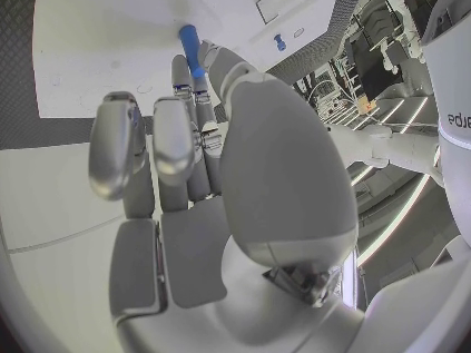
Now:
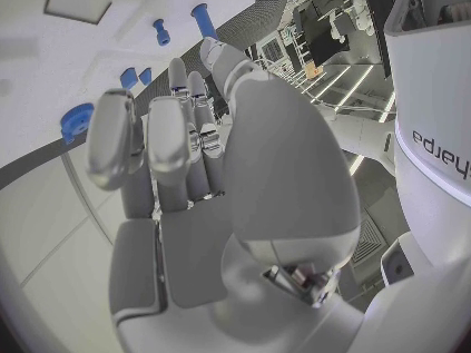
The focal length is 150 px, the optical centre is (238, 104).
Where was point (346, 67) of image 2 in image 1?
[401, 101]
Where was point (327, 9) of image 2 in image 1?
[378, 38]
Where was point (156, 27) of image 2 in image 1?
[275, 37]
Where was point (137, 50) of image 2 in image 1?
[254, 52]
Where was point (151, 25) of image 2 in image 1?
[271, 35]
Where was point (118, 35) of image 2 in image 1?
[252, 36]
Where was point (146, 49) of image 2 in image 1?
[258, 54]
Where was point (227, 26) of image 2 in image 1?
[304, 48]
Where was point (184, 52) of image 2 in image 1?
[272, 66]
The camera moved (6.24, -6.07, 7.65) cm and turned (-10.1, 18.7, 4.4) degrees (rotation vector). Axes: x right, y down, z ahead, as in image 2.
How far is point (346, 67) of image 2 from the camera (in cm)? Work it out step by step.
In image 1: (401, 101)
Lens distortion: too large to triangulate
Depth by eye ~ 324.9 cm
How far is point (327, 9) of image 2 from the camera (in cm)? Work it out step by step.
In image 1: (378, 38)
Lens distortion: too large to triangulate
Depth by eye ~ 135.0 cm
